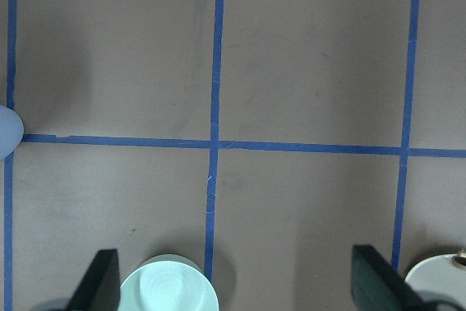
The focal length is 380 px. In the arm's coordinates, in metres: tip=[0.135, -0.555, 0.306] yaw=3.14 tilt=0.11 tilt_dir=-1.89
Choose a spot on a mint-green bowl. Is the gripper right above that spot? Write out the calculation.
Mint-green bowl: at (169, 293)
Spot straight below the gripper: (207, 164)
Offset right in the image: about -0.050 m
Offset up in the image: about -0.158 m
Image right, in the arm's axes = (cos(yaw), sin(yaw)) = (cos(3.14), sin(3.14)) = (-1.000, 0.002)
Image up, in the arm's axes = (-sin(yaw), cos(yaw)) = (-0.002, -1.000)
Move = offset right * image right + offset up * image up = -0.050 * (-1.000, 0.002) + (-0.158) * (-0.002, -1.000) = (0.050, 0.158) m
Goal = tip + move = (0.135, -0.555) + (0.050, 0.158) = (0.185, -0.397) m
Distance to move = sqrt(0.050^2 + 0.158^2) = 0.166 m
Lined up (within 0.02 m)? 0.166 >= 0.02, so no
